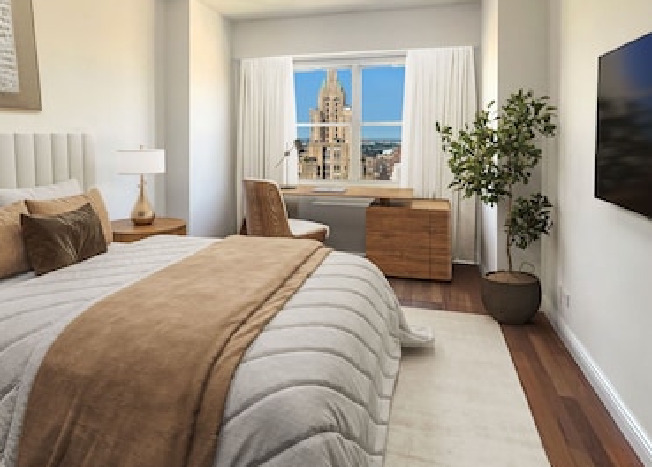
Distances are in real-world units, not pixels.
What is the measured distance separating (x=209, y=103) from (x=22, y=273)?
10.8ft

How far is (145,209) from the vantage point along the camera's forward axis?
159 inches

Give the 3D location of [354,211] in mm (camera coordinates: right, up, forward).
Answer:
(278, 235, 6342)

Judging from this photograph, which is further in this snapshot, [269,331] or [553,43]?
[553,43]

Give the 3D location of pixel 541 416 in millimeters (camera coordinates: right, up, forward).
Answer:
(956, -827, 2745)

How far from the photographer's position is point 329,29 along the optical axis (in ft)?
19.1

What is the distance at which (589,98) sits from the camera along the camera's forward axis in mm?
3302

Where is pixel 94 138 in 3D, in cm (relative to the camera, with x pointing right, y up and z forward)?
(-167, 68, 400)

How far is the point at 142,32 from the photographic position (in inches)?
183

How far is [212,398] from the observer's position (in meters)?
1.52

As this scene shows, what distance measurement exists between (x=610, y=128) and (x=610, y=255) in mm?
597

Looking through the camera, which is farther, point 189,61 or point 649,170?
point 189,61

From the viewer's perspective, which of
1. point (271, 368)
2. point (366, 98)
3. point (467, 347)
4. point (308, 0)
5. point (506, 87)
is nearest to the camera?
point (271, 368)

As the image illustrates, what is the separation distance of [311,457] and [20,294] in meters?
1.41

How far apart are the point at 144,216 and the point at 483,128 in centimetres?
245

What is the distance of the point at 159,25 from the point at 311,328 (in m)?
3.93

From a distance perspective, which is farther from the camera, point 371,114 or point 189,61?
point 371,114

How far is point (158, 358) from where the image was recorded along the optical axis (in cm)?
161

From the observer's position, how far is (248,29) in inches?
237

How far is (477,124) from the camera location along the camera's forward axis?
164 inches

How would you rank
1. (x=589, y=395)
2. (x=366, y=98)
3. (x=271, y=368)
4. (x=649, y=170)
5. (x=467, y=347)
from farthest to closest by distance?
(x=366, y=98) > (x=467, y=347) > (x=589, y=395) > (x=649, y=170) > (x=271, y=368)

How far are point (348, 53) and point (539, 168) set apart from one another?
2399 mm

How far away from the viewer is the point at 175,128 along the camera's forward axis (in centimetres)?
507
